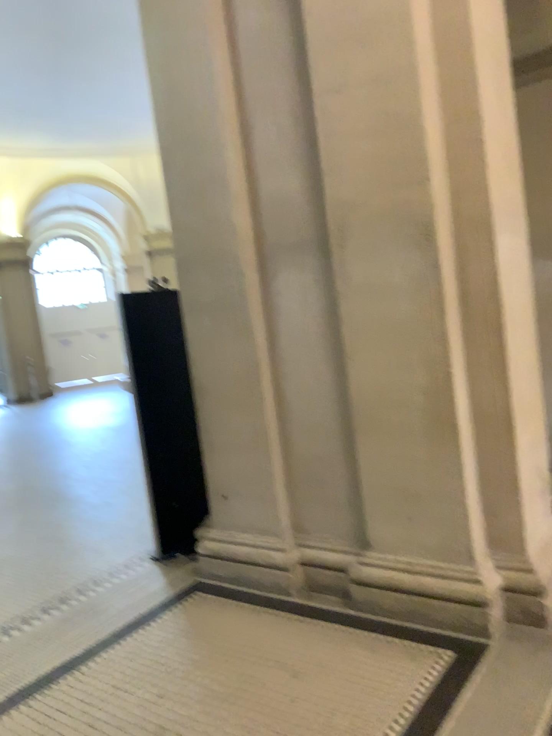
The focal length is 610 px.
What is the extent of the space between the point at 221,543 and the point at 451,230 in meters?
2.19

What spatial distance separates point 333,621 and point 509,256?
1.95 metres

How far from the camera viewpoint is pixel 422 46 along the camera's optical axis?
2.65 m

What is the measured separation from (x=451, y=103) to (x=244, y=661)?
8.65 feet

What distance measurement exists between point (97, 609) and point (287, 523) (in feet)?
3.89

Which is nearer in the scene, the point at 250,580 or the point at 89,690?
the point at 89,690

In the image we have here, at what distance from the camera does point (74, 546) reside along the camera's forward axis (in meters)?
4.55

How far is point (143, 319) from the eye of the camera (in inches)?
163

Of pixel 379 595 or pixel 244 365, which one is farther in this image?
pixel 244 365

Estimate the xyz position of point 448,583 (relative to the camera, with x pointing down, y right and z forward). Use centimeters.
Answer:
(99, 78, 278)

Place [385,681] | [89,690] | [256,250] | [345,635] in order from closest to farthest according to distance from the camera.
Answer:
[385,681], [89,690], [345,635], [256,250]

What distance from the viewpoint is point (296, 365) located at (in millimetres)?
3297

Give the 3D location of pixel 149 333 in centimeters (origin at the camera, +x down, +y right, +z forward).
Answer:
(-22, -87, 415)

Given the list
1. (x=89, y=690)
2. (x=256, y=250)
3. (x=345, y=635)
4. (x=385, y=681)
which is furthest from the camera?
(x=256, y=250)

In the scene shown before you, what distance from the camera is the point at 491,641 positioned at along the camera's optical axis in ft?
8.63

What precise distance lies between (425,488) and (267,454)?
0.94m

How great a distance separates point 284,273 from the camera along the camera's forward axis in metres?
3.25

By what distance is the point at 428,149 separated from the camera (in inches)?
104

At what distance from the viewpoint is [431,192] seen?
2.66m

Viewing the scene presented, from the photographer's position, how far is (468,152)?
2676 millimetres

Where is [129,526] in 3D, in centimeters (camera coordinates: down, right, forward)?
(127, -117, 482)

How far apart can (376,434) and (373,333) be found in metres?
0.49
